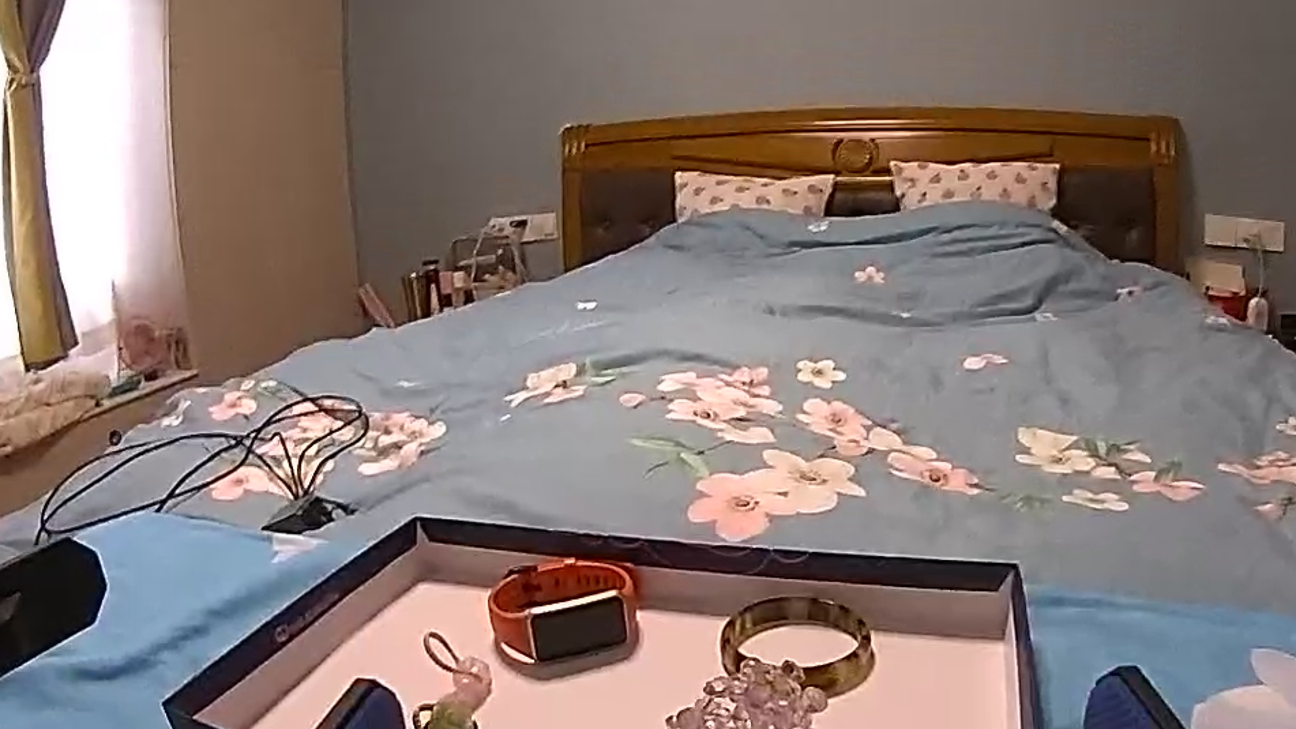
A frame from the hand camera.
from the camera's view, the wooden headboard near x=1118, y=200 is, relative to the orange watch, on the right.
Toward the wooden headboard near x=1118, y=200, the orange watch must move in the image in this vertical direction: up.
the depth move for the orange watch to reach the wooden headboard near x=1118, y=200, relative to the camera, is farther
